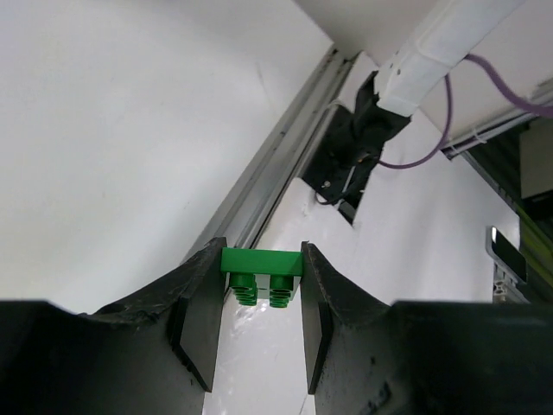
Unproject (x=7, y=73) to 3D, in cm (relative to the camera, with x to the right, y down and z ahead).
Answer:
(-27.9, -14.2, 34.8)

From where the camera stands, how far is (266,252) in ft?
0.435

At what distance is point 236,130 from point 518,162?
3.981m

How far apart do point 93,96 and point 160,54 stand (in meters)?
0.117

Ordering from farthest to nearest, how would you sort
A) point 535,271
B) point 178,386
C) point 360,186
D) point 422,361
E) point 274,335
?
point 535,271
point 360,186
point 274,335
point 178,386
point 422,361

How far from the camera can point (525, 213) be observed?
317.8 cm

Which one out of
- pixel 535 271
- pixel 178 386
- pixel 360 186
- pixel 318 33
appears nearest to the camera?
pixel 178 386

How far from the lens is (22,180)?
1.065ft

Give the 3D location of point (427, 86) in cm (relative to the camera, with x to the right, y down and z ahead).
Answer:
(17.5, -14.4, 39.2)

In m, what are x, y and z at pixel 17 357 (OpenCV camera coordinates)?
(-0.026, 0.015, 0.033)

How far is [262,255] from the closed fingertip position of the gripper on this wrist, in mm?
18

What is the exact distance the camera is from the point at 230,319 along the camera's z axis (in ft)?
1.271

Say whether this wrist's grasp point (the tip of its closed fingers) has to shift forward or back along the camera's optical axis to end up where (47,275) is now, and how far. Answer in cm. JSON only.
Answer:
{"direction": "forward", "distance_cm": 16.2}

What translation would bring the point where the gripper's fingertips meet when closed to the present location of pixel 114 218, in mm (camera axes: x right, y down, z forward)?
(-166, -9, 210)

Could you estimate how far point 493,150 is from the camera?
3252 mm

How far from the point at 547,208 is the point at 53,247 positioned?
4002 mm

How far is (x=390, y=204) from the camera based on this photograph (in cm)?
61.9

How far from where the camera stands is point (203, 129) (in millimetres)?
456

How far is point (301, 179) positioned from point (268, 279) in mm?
384

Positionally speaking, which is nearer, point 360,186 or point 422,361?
point 422,361

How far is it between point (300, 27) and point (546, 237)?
368.1 cm

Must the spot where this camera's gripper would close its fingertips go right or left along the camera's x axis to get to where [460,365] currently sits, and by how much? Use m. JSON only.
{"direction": "right", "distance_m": 0.022}

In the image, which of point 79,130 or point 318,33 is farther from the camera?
point 318,33

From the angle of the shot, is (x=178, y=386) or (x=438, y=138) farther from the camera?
(x=438, y=138)

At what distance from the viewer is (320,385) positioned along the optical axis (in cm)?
7.1

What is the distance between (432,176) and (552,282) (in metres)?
3.171

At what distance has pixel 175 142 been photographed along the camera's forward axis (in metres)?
0.427
